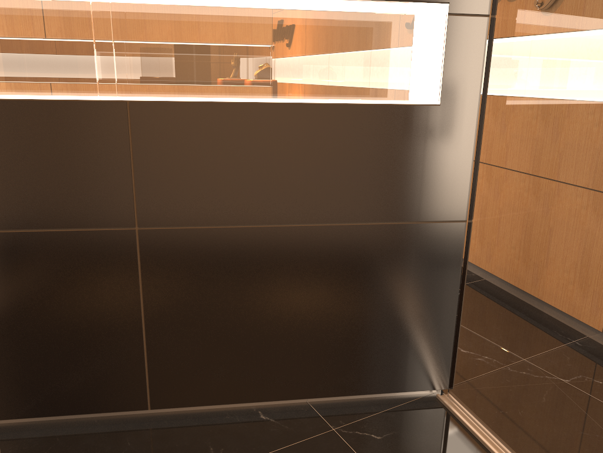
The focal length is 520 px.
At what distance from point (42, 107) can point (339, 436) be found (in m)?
1.86

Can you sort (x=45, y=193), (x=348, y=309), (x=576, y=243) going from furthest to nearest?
(x=348, y=309)
(x=45, y=193)
(x=576, y=243)

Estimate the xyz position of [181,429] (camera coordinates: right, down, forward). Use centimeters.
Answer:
(-55, 92, 238)

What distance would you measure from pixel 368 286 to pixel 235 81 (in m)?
1.08

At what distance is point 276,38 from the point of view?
2.06m

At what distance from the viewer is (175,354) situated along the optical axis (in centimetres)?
237

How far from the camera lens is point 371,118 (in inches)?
86.6

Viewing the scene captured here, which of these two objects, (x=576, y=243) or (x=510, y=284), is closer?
(x=576, y=243)

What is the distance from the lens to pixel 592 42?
5.56 feet

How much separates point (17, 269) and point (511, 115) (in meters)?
2.10

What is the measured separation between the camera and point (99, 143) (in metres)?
2.07

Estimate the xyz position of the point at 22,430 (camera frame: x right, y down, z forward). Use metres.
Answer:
(-1.26, 0.92, 2.35)

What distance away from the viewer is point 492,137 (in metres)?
2.18

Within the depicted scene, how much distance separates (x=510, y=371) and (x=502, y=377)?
7cm

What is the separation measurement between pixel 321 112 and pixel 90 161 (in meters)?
0.96

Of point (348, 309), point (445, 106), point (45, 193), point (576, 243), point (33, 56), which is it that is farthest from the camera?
point (348, 309)

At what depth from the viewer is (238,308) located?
92.6 inches

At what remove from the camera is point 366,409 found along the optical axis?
2555 mm

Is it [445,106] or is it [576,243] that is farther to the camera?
[445,106]

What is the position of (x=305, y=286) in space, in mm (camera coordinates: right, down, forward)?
(20, 271, 2369)

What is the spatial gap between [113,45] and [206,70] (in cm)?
36

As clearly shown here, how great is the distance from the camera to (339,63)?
2124 millimetres

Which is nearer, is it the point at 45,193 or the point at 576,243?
the point at 576,243
